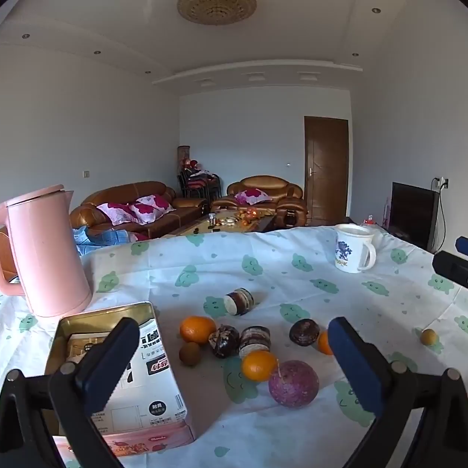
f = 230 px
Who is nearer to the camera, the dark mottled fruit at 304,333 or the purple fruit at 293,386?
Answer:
The purple fruit.
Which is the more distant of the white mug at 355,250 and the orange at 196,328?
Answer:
The white mug.
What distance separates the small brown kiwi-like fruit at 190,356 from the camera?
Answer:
About 24.8 centimeters.
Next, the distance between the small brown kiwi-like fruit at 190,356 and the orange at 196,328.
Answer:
About 3.8 centimeters.
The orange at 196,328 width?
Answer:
About 4.2 centimeters.
